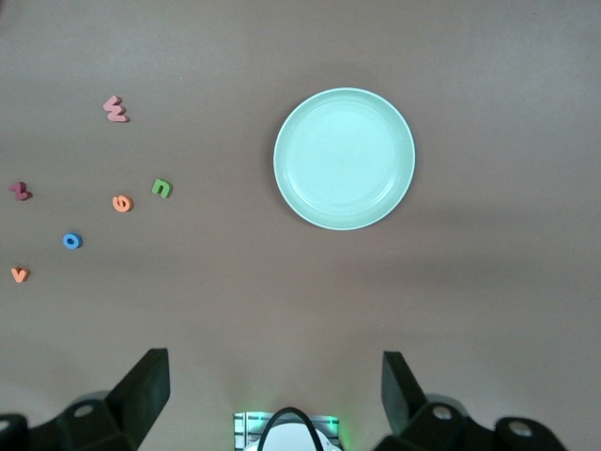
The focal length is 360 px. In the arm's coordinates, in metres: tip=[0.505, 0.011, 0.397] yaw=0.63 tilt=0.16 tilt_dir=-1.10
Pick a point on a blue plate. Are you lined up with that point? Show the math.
Blue plate: pixel (345, 147)
Going straight down, the gripper lands at: (299, 196)
Offset right in the picture: about 0.066 m
Offset up in the picture: about 0.069 m
Picture right, in the arm's axes = (cos(yaw), sin(yaw)) = (cos(0.63), sin(0.63)) = (0.808, 0.589)
Picture up, in the arm's axes = (-sin(yaw), cos(yaw)) = (-0.589, 0.808)
Move = offset right * picture right + offset up * picture up = 0.066 * (0.808, 0.589) + 0.069 * (-0.589, 0.808) = (0.013, 0.095) m
Target = tip + move = (0.505, 0.011) + (0.013, 0.095) = (0.518, 0.106) m
Distance to move = sqrt(0.013^2 + 0.095^2) = 0.096 m
Lined up (within 0.02 m)? 0.096 >= 0.02, so no
